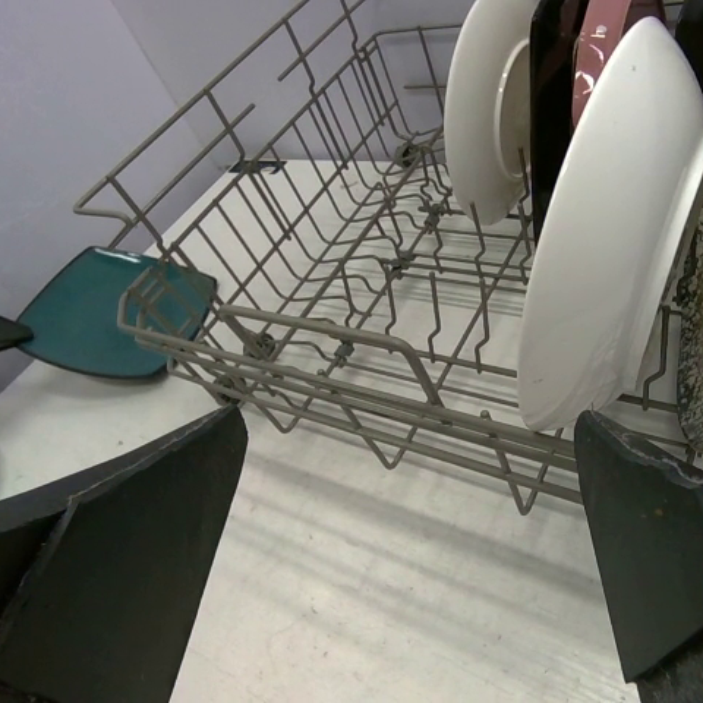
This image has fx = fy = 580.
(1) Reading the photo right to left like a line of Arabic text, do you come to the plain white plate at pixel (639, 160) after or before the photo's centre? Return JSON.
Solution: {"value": "before"}
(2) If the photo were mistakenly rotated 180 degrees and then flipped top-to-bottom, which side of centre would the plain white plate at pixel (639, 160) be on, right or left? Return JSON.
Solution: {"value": "left"}
